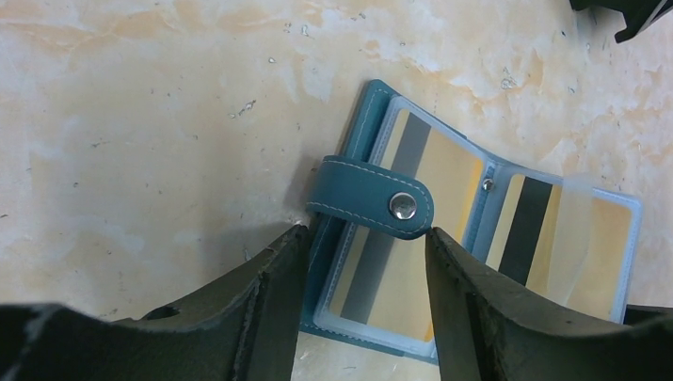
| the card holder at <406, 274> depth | 16.1 centimeters |
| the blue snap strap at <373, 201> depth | 13.9 centimeters |
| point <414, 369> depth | 17.8 centimeters |
